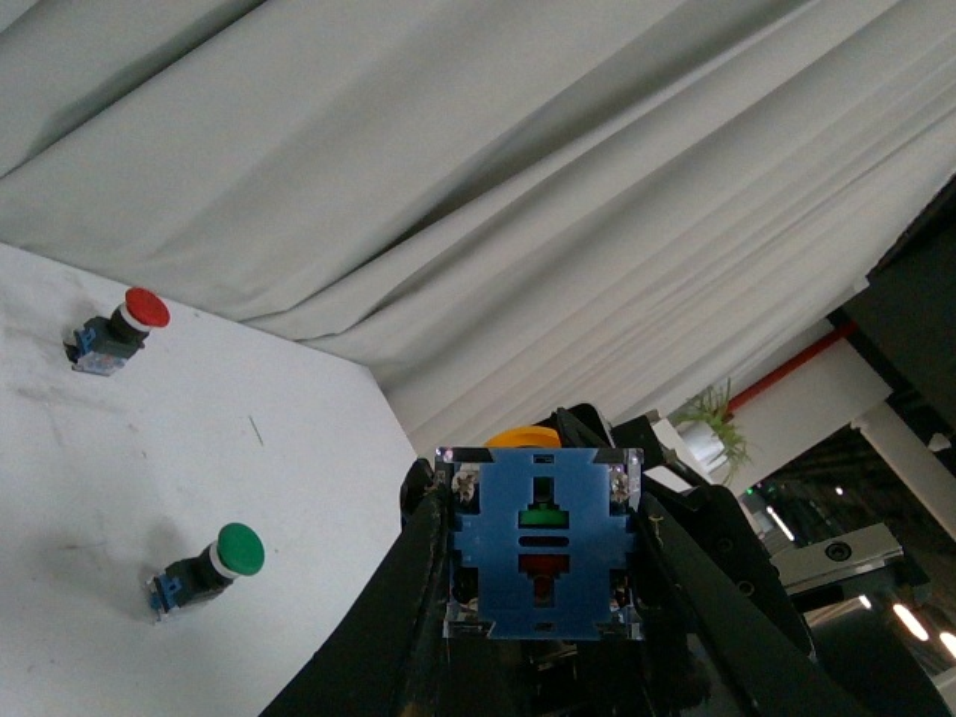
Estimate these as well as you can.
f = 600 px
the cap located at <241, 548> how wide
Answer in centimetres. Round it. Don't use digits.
Three centimetres
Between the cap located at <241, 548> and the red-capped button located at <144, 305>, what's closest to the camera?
The cap
